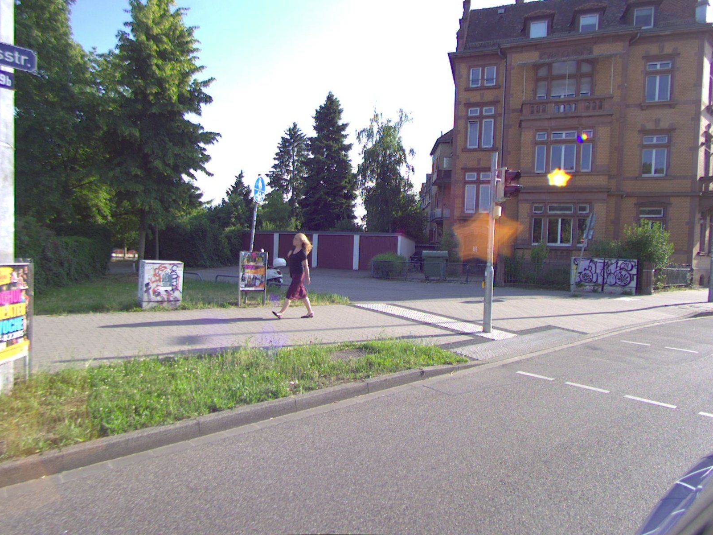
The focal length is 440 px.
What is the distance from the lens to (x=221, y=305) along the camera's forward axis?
973 centimetres

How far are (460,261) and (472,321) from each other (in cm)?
1723

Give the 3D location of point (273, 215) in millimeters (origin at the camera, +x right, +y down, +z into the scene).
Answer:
(-7155, -4336, 37549)

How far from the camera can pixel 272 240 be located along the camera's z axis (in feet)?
98.5

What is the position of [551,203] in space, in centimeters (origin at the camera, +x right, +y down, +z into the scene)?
(1025, -327, 2380)

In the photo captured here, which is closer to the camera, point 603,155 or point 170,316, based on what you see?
point 170,316

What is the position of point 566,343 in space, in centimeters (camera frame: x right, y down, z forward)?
(387, 135, 840)

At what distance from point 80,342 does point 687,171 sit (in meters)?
27.6

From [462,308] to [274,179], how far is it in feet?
196

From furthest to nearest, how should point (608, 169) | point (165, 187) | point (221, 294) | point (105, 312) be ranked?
point (608, 169), point (165, 187), point (221, 294), point (105, 312)

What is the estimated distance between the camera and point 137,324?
7.32 m

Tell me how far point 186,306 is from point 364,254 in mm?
19545

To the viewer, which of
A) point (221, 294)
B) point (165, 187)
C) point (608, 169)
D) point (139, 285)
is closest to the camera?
point (139, 285)

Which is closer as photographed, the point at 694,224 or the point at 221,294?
the point at 221,294

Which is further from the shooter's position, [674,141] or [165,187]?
[674,141]

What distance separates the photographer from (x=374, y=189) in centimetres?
4450

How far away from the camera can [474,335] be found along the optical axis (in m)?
8.49

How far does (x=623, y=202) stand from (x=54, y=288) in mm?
25691

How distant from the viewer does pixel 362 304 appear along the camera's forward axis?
37.0 ft

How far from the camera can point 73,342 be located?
589cm

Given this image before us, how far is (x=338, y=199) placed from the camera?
5344 centimetres

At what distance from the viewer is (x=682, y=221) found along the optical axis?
2348 centimetres

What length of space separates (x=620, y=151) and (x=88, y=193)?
29369 mm
